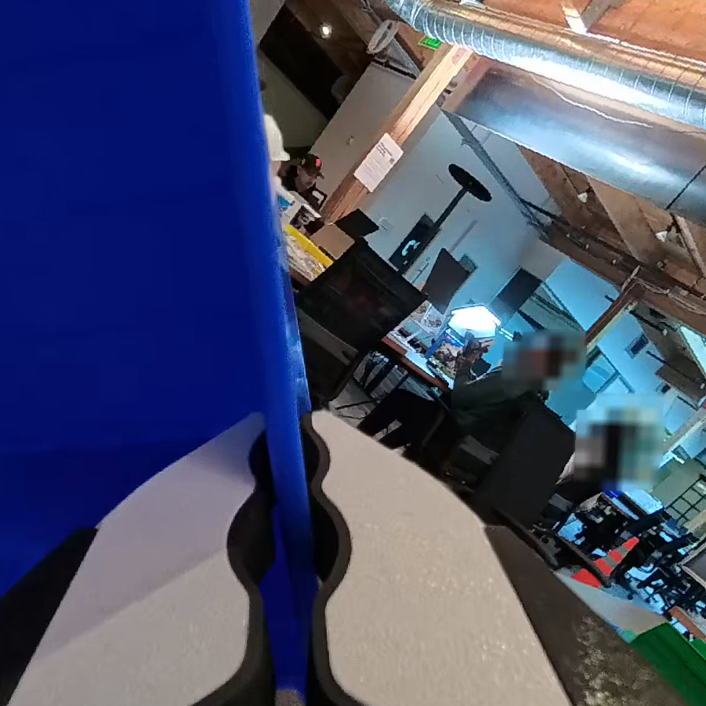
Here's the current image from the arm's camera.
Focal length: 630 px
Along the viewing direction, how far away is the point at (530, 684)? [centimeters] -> Approximately 6.8cm.
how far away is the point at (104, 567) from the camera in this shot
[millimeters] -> Approximately 79mm.
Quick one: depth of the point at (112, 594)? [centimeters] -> Approximately 7.5cm.
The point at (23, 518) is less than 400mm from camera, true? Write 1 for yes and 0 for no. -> 1
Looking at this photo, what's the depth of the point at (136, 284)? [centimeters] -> Approximately 18.3cm.
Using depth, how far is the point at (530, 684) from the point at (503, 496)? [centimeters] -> Approximately 200.7cm.
